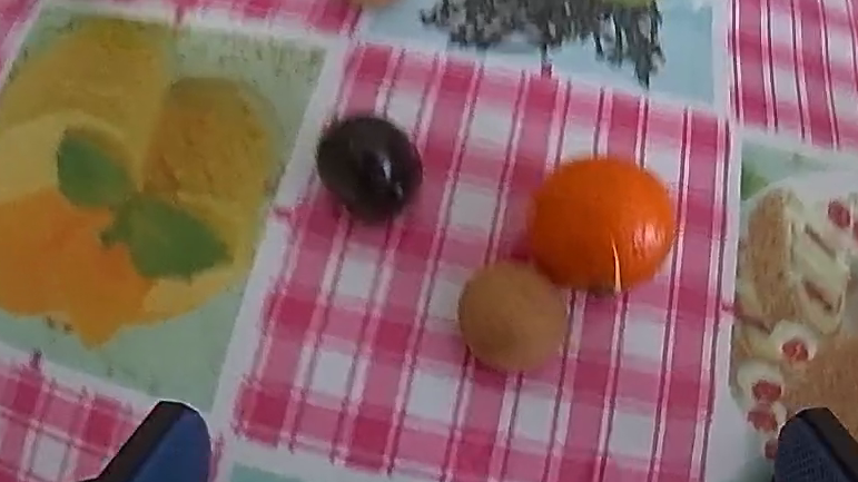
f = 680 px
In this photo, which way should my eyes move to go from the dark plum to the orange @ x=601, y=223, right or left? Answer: right
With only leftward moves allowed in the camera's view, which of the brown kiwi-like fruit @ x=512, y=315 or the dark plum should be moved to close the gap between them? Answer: the brown kiwi-like fruit
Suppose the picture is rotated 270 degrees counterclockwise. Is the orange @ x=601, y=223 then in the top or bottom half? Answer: bottom
